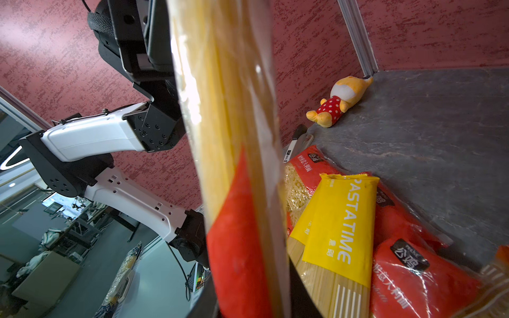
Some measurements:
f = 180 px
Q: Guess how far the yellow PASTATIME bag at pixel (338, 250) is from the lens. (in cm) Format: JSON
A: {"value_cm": 24.7}
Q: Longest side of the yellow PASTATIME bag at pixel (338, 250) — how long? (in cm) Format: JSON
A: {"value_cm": 14.3}
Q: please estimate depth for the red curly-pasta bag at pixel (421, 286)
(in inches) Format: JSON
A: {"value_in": 7.4}
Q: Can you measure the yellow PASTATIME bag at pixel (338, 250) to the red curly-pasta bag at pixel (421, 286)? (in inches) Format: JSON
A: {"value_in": 3.3}
